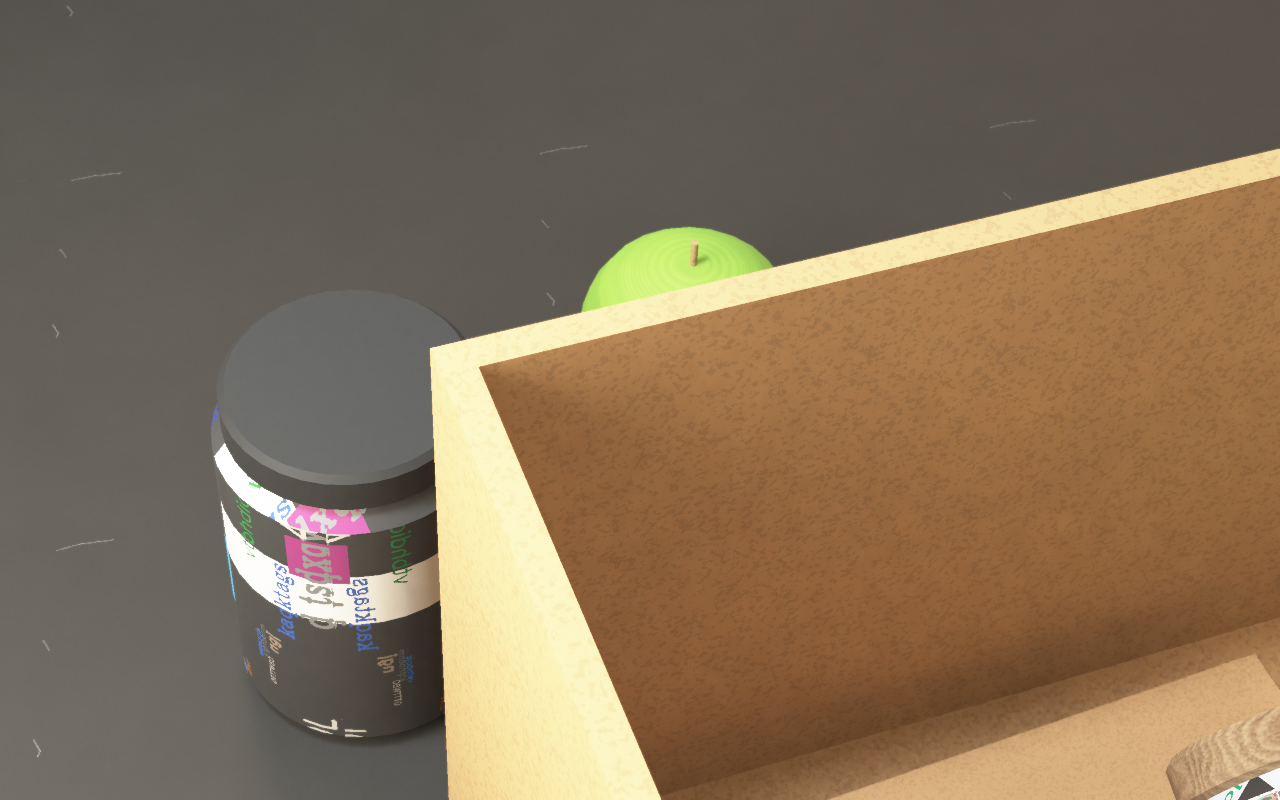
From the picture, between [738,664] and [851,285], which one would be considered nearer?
[851,285]

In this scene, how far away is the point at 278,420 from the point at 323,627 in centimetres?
7.1

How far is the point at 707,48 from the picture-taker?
1008 mm

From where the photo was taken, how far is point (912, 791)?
74.6 centimetres

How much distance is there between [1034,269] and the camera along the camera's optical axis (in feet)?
2.10

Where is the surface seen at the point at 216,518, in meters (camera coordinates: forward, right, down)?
(0.838, -0.143, 0.040)

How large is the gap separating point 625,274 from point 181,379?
0.17 m

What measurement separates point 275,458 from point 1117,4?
494 mm

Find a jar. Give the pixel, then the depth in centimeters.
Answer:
[335,509], 69.6 centimeters

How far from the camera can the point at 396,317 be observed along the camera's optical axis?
0.73m

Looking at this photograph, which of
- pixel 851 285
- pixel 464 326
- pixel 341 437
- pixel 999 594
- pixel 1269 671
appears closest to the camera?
pixel 851 285

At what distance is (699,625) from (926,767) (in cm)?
9.6

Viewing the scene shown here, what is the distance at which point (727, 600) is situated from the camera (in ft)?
2.30

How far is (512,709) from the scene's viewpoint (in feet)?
1.98

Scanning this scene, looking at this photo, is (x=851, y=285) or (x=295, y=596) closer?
(x=851, y=285)

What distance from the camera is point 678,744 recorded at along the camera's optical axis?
2.459 ft

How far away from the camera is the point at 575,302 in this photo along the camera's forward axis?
911 mm

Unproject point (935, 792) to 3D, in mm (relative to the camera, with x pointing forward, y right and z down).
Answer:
(746, 89, 118)
